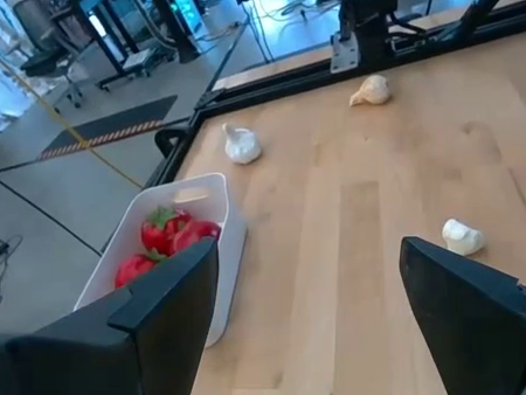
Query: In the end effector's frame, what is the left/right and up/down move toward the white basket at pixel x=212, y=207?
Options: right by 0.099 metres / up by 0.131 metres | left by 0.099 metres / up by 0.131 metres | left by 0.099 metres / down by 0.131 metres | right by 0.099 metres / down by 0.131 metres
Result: left by 0.099 metres / down by 0.131 metres
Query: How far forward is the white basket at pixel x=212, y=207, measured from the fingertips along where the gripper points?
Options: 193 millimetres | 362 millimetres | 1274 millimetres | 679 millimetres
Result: 362 millimetres
